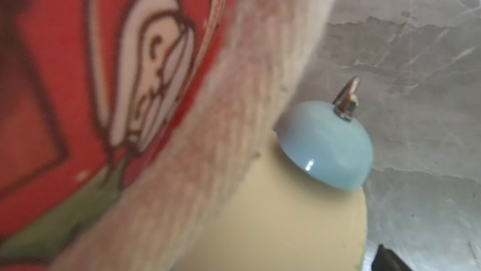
To hold on to the pale blue bell for as long as possible while panning, which way should the camera go, right or left? Format: JSON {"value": "right"}
Reading the picture as a north-up map, is the cream alarm clock further north than the pale blue bell? Format: JSON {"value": "no"}
